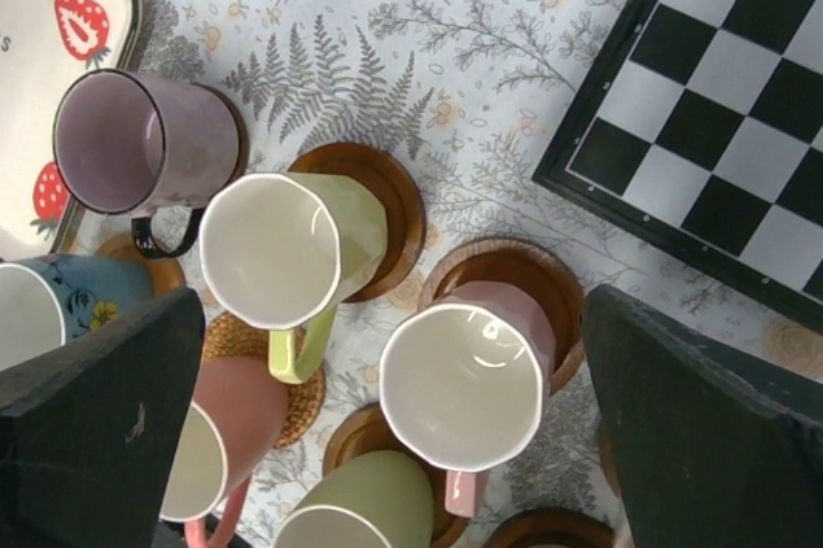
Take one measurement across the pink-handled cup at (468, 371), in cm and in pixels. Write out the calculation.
True size ~ 8.3 cm
Endpoints: (426, 310), (522, 450)
Apparent size = sqrt((522 - 426)**2 + (450 - 310)**2) = 170 px
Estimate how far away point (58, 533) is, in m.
0.09
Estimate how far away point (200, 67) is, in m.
0.49
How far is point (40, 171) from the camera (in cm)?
54.3
